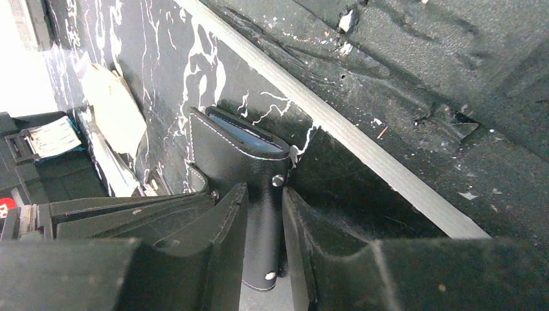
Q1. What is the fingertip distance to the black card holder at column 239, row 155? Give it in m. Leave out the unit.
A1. 0.024

